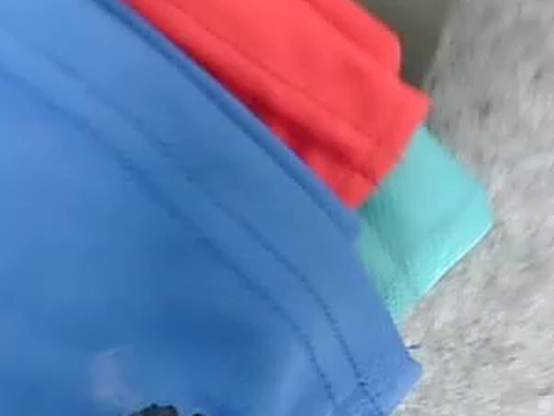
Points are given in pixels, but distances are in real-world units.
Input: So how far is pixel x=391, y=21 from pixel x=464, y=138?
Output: 1.9 inches
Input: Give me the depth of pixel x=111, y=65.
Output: 5.2 inches
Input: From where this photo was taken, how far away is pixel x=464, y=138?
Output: 8.4 inches
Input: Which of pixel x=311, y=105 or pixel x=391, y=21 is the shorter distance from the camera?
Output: pixel x=311, y=105
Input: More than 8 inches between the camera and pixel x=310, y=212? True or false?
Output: false
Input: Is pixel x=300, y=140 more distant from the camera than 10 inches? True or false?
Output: false
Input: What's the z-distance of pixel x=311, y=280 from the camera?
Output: 5.5 inches
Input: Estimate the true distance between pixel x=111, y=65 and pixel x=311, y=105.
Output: 1.3 inches
